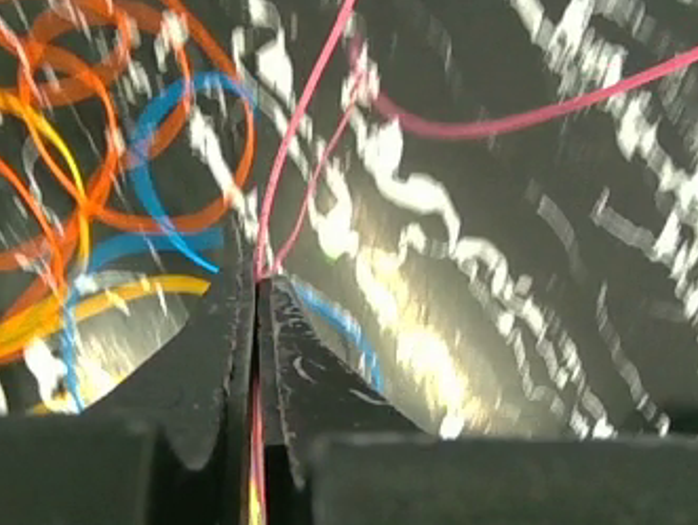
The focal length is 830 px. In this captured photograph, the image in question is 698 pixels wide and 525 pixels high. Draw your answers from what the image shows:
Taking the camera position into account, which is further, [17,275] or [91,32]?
[91,32]

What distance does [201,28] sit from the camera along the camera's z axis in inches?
13.62

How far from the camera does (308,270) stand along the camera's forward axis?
35.1 cm

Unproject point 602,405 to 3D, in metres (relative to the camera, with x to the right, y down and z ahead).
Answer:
(0.117, 0.066, 0.404)

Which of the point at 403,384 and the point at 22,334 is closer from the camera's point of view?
the point at 403,384

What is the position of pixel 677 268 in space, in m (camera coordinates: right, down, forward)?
(0.166, 0.002, 0.435)

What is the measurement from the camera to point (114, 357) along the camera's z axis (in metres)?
0.314

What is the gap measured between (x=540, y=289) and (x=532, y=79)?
0.347 feet

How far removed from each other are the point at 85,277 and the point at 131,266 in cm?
1.9

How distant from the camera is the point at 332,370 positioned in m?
0.099

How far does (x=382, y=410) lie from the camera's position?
88 millimetres

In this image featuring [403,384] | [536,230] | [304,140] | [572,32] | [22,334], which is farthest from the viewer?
[572,32]

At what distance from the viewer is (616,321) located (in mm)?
414

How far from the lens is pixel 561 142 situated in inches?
16.41

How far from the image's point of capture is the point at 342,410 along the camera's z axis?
0.287 feet

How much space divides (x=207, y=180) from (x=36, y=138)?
0.232ft

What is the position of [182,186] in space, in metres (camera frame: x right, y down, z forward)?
(-0.069, -0.031, 0.334)

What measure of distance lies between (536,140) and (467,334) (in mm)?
105

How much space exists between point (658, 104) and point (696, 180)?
4.5cm

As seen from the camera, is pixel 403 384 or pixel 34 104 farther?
pixel 34 104

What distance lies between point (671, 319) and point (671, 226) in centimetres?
4.8

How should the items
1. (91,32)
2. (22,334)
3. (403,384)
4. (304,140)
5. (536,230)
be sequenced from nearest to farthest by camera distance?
(403,384), (22,334), (91,32), (304,140), (536,230)

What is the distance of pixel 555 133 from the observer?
16.37 inches
